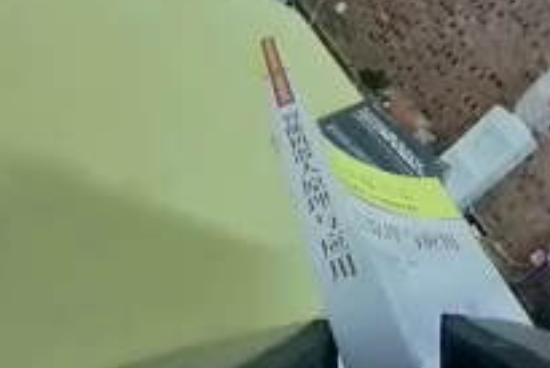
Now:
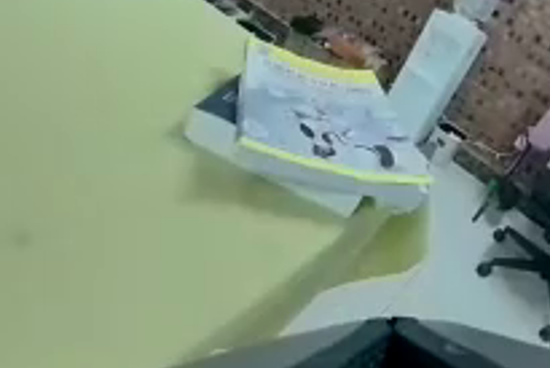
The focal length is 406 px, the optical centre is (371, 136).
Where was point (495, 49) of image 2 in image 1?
[540, 160]
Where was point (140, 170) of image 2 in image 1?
[255, 177]
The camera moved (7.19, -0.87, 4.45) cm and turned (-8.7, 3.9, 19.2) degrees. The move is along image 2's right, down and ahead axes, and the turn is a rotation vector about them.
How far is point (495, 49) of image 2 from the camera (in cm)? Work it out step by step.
Same point in image 1: (540, 160)
Lens distortion: too large to triangulate
Estimated depth ≈ 259.2 cm
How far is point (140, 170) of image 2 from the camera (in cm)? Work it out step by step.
Same point in image 1: (255, 177)
Lens distortion: too large to triangulate
Estimated depth ≈ 31.5 cm
